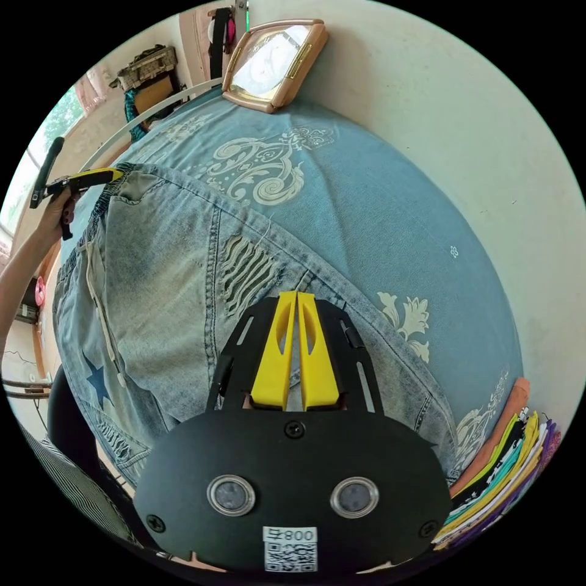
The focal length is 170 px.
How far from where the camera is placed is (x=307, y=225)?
254mm

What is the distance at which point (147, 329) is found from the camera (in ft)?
0.645

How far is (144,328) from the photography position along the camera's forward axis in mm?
196

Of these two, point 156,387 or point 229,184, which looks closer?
point 156,387

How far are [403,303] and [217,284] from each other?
0.278m

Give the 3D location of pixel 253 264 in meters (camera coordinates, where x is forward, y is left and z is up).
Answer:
(0.231, 0.059, 0.046)

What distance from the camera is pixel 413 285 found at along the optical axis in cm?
24.0

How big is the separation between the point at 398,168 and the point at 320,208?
0.253 meters

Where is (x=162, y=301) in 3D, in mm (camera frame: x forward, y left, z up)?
(211, 200, -5)

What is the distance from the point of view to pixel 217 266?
8.95 inches

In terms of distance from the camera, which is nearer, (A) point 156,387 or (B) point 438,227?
(A) point 156,387

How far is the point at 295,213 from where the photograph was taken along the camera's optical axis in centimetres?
25.8

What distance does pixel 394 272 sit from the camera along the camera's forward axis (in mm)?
243

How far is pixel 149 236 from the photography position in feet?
0.753

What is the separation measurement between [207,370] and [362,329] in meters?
0.220

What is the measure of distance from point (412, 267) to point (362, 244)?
3.82 inches

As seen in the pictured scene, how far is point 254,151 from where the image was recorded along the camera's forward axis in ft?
0.944

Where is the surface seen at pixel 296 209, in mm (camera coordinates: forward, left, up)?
(259, -3, 146)

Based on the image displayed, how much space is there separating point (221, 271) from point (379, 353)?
0.252m

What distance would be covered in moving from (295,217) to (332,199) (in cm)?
7.5
